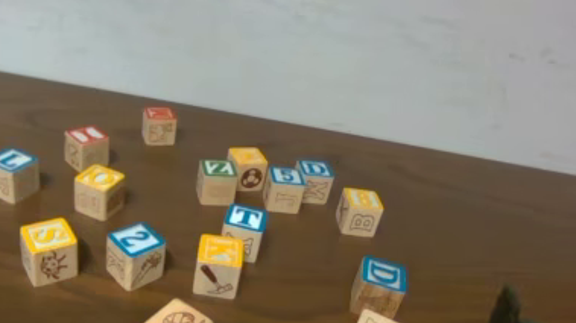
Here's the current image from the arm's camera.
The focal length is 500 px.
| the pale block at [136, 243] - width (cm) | 3.9 |
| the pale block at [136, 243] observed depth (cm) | 32.9 |
